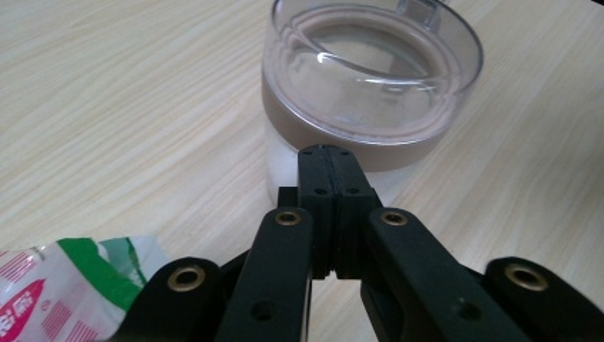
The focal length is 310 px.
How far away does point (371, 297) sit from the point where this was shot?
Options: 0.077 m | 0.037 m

0.077 m

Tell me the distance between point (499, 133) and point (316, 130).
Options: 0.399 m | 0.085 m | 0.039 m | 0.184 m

0.184 m

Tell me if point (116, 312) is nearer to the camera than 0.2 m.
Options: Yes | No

Yes

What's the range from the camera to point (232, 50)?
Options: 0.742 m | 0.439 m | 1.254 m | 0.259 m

0.259 m

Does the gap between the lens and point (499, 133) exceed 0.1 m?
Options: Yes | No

Yes

